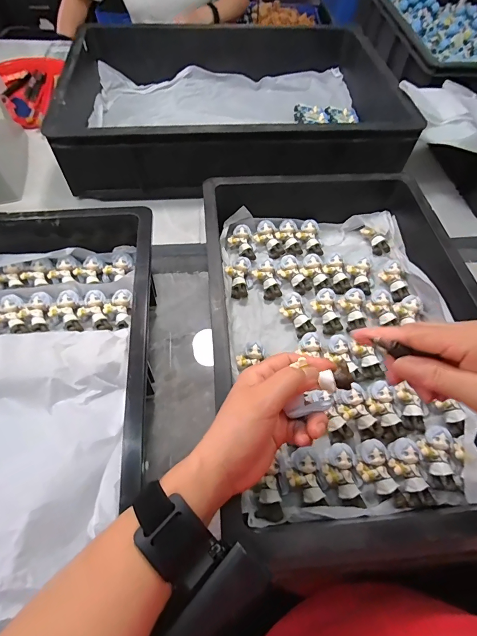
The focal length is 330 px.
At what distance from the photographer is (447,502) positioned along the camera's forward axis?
34.4 cm

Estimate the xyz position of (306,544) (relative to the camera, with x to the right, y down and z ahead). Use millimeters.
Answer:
(51, 170, 250)

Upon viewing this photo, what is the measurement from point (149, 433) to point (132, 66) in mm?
807

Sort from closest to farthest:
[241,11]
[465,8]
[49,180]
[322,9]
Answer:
[49,180], [465,8], [241,11], [322,9]

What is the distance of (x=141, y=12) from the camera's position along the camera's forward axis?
1.044 m

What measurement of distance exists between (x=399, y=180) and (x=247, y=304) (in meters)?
0.306

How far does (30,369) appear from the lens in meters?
0.380

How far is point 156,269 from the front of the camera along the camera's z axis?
1.663 ft

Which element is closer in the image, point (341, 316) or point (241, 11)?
point (341, 316)

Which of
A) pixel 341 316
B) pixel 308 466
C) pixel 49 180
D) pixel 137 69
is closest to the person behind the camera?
pixel 308 466

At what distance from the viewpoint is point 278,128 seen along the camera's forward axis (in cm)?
53.3

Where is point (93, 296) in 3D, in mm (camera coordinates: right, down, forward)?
(-190, -29, 436)

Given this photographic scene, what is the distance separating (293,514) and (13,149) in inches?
29.72

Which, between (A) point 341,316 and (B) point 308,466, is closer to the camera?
(B) point 308,466

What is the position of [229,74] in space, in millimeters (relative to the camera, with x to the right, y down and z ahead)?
(-22, -592, 810)

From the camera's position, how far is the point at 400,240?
52.0cm

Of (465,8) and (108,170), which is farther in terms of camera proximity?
(465,8)

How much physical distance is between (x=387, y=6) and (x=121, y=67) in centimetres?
68.9

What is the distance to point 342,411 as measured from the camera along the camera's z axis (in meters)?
0.382

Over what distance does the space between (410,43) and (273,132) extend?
1.589ft

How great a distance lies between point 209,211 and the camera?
1.460ft

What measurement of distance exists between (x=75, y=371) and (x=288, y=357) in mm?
246

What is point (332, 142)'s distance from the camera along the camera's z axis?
22.20 inches
